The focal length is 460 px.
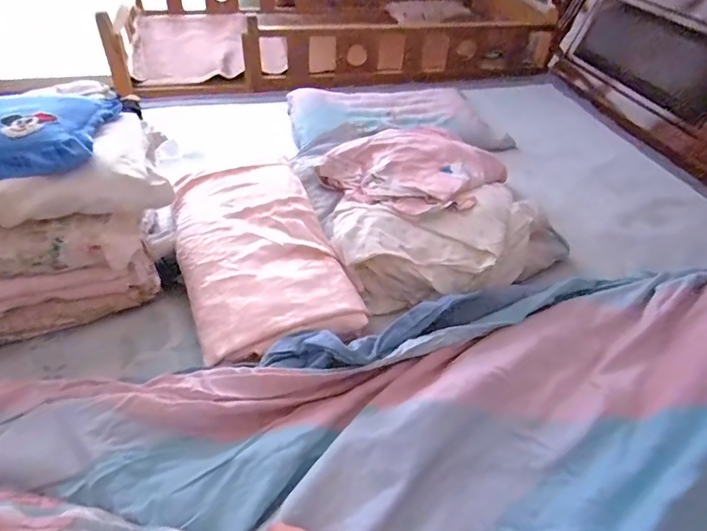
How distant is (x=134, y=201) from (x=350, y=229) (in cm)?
38.6

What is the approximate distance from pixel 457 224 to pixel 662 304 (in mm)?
406

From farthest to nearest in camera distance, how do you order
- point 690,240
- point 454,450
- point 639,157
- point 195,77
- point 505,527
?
point 195,77 > point 639,157 > point 690,240 > point 454,450 > point 505,527

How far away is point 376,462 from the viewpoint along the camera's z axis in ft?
2.10

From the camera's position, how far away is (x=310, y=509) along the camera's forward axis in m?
0.58

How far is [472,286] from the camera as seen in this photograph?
866 millimetres

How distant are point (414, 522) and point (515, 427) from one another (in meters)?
0.23

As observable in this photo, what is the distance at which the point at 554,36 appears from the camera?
82.58 inches

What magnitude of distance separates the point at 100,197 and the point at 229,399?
1.220 feet

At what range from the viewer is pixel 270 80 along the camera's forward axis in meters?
1.83

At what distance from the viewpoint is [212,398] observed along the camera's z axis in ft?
2.14

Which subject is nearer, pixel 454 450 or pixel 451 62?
pixel 454 450

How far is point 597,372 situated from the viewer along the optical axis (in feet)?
2.53

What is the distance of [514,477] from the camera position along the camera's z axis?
68.1 cm

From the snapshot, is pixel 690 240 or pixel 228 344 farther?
pixel 690 240

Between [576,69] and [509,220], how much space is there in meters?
1.35

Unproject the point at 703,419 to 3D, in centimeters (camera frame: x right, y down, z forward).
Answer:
(54.1, 23.8, 71.9)

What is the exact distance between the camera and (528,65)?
5.940 ft

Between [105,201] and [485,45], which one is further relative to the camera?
[485,45]

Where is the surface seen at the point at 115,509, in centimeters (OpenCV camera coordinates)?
(-28.8, 29.4, 56.1)

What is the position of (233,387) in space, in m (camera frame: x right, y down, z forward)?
(-0.173, 0.176, 0.668)

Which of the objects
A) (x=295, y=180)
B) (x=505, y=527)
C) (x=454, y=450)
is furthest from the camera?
(x=295, y=180)

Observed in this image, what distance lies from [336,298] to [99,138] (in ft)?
1.69
